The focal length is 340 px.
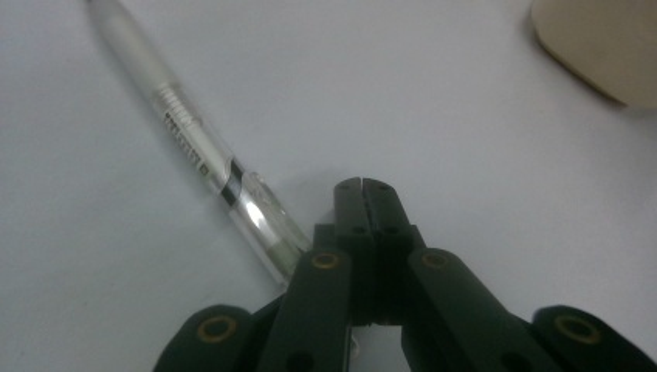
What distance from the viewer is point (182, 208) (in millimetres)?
101

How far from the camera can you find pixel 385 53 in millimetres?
144

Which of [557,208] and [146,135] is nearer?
[146,135]

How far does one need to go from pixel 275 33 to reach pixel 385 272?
103 mm

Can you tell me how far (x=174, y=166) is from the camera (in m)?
0.104

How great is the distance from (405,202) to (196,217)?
0.071m

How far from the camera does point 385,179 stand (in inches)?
4.82

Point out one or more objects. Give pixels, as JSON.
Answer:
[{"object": "clear pen", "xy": [203, 155]}]

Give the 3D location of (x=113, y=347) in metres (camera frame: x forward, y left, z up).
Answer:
(0.085, 0.055, -0.041)

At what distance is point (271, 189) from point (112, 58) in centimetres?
7.0

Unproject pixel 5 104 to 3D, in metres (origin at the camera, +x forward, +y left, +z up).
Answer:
(0.098, 0.095, 0.024)

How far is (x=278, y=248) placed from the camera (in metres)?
0.086

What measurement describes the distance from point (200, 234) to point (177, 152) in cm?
2.8

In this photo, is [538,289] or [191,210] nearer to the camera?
[191,210]

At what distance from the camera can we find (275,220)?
0.089 meters

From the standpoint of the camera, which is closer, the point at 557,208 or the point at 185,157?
the point at 185,157

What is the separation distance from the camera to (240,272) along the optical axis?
0.099 meters

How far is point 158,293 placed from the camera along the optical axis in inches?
3.62
